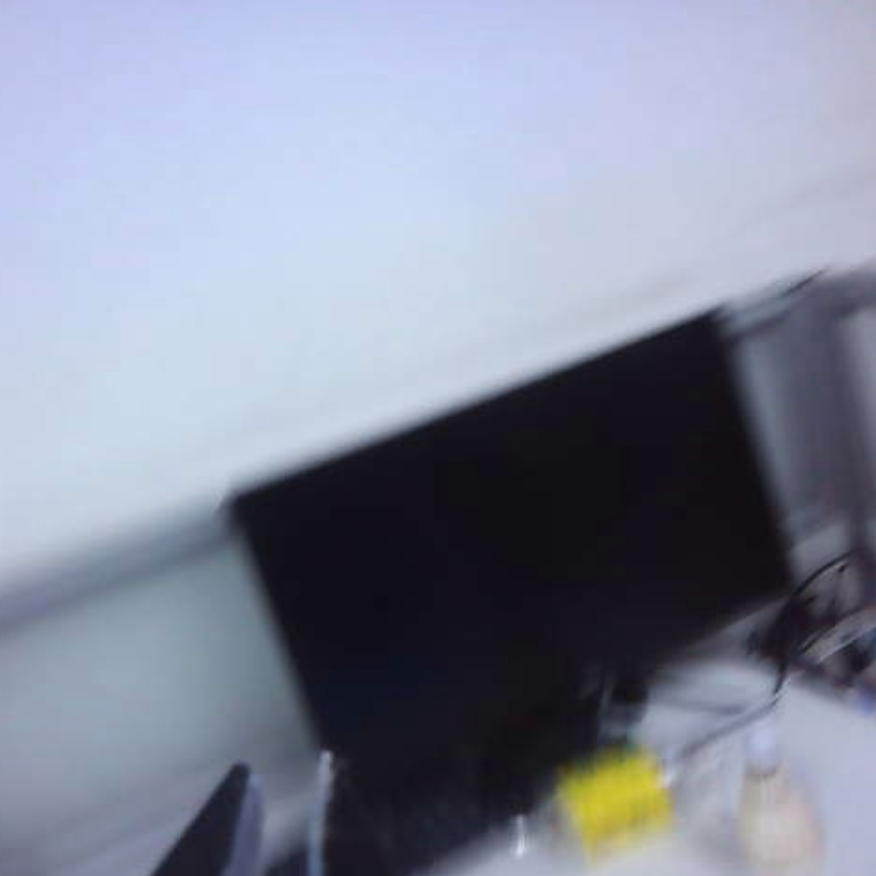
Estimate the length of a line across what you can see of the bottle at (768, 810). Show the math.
Physical size ≈ 5.2 cm
Edge pixels: (739, 824), (800, 796)
Size in pixels = √((800 - 739)² + (824 - 796)²) = 67 px
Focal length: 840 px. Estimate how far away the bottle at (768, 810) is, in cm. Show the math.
Distance from the camera = focal length × physical size / size in pixels = 840 × 5.2 / 67 = 65.2 cm
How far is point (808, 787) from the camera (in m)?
0.746
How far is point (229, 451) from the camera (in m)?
0.833
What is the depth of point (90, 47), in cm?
79.5
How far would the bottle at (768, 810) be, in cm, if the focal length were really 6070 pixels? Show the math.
Distance from the camera = focal length × physical size / size in pixels = 6070 × 5.2 / 67 = 471.1 cm
